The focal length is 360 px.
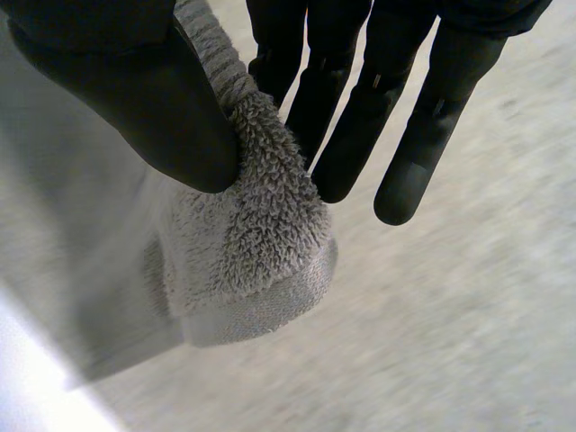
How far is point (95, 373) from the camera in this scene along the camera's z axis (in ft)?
1.726

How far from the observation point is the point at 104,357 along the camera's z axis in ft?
1.720

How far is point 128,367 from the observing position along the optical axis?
1.746 ft

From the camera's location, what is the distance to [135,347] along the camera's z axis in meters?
0.530

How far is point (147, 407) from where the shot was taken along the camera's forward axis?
544mm
